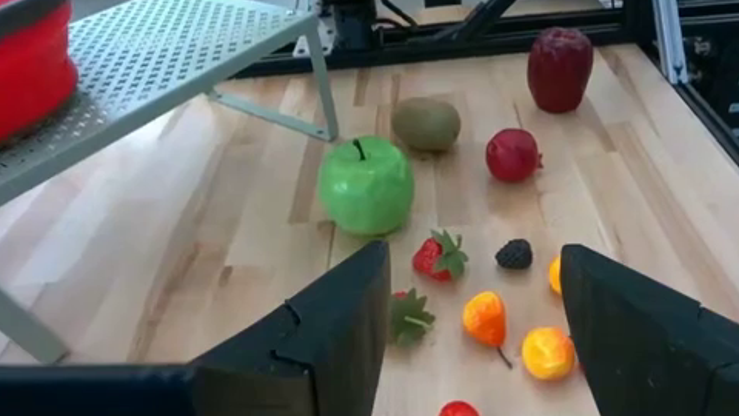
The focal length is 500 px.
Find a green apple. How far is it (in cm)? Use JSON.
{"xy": [367, 184], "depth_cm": 37.6}
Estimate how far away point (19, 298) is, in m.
0.390
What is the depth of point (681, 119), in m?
0.508
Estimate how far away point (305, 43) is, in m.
0.661
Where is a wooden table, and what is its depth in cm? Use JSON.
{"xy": [228, 224], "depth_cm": 43.8}
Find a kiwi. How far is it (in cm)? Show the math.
Pixel: (427, 124)
Edges: (391, 124), (461, 124)
Apparent size = 461 - 391 = 70 px
True size ~ 6.7 cm
Distance from the camera = focal length * true size / apparent size = 500 * 6.7 / 70 = 47.9 cm
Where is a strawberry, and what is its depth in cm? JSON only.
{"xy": [438, 259], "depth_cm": 36.3}
